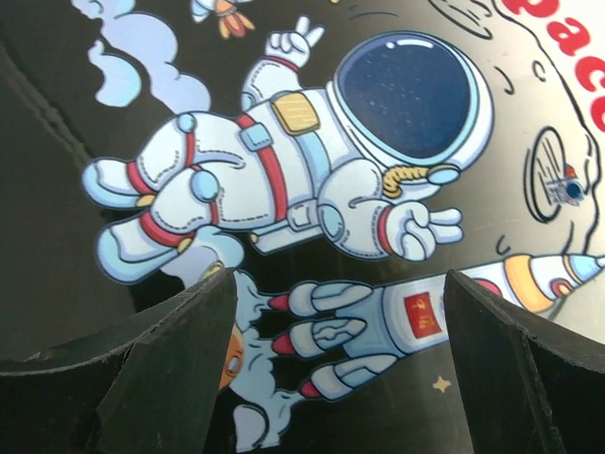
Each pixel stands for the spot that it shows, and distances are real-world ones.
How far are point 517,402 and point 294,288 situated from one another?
9.6 centimetres

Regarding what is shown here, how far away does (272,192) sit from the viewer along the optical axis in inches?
6.92

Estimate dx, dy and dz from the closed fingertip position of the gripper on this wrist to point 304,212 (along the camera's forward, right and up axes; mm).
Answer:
(25, -12, 25)

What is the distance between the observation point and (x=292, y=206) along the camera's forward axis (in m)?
0.174

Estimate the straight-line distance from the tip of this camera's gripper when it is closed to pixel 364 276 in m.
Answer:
0.021

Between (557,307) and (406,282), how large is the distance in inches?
2.53

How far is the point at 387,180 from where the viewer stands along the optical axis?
17.7cm

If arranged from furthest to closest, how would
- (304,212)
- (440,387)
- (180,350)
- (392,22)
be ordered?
1. (392,22)
2. (304,212)
3. (440,387)
4. (180,350)

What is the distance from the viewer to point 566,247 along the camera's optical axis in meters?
0.166

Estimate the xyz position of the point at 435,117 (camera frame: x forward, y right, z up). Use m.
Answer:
(0.185, 0.062, 0.051)

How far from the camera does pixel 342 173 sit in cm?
17.8

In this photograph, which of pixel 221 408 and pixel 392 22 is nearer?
pixel 221 408

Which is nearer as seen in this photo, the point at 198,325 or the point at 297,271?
the point at 198,325

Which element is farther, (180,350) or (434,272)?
(434,272)

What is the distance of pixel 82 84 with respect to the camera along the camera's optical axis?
188 millimetres

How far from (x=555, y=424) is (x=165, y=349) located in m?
0.079

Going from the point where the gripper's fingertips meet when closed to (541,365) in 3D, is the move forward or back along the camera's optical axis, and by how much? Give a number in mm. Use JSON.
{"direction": "back", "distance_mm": 74}

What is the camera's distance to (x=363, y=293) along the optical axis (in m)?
0.163

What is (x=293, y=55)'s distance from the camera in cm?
19.5

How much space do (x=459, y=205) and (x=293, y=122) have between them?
0.082 meters

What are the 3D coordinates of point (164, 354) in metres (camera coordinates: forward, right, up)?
(0.091, -0.030, -0.028)

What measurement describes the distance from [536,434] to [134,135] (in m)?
0.177

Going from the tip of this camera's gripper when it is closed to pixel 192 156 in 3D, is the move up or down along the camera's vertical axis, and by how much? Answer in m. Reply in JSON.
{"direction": "up", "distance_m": 0.049}

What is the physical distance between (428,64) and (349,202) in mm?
82

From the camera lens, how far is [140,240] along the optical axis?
0.556 feet

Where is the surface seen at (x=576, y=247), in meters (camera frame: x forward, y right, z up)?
(0.165, 0.119, -0.009)

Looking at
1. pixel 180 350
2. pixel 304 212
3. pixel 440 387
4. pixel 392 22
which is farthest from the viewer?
pixel 392 22
